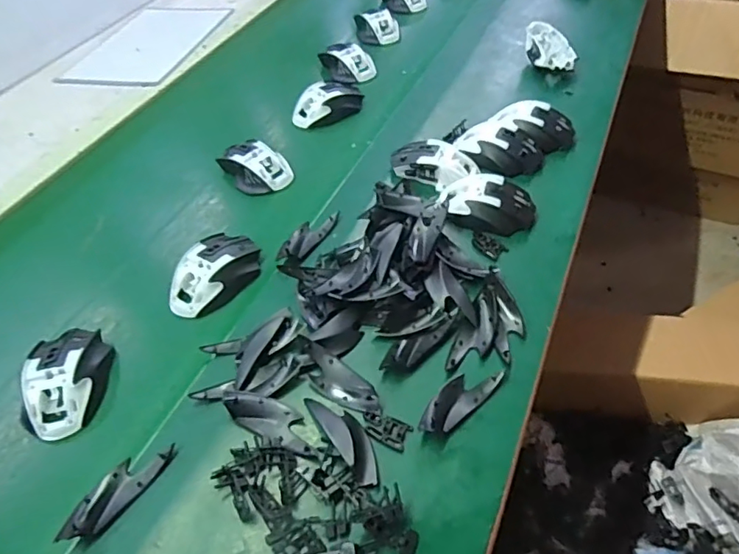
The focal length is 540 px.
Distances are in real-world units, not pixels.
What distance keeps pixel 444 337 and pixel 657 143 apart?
1.199m

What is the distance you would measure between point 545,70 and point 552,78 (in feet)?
0.054

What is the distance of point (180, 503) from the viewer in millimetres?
445

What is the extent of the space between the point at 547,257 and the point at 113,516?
0.489 m

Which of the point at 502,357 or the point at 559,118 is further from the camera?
the point at 559,118

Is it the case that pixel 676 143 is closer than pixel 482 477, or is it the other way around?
pixel 482 477

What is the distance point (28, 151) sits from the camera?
0.797m

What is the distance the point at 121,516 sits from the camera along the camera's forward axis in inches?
17.46

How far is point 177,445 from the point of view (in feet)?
1.559

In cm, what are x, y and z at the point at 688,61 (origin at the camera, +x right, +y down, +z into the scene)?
(68.7, -46.4, 115.1)

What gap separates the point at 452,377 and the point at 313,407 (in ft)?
0.434

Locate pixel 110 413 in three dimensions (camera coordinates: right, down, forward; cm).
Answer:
(-24.7, 13.0, 52.2)

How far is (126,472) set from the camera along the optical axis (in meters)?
0.464

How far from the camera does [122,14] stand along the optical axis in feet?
3.431

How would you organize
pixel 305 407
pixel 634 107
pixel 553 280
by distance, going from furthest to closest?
1. pixel 634 107
2. pixel 553 280
3. pixel 305 407

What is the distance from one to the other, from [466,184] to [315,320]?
0.828 ft

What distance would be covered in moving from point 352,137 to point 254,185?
164mm

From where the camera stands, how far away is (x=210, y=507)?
44.1cm

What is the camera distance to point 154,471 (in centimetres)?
46.5

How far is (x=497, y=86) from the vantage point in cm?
84.4

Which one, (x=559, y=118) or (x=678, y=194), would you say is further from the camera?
(x=678, y=194)

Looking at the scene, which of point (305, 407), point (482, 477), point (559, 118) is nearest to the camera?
point (482, 477)

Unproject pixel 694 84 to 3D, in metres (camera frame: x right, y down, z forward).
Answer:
(0.775, -0.458, 1.275)
